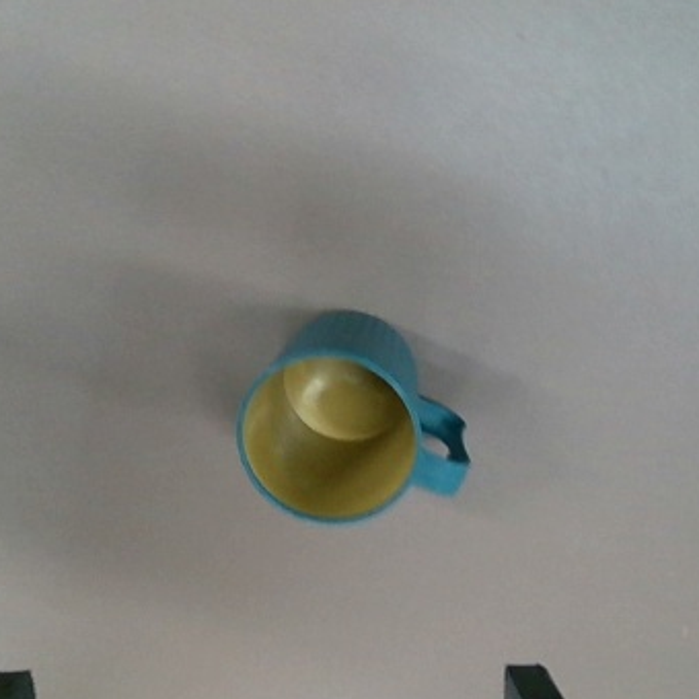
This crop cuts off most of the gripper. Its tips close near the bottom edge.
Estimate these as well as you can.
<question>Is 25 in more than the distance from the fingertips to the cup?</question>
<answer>Yes.</answer>
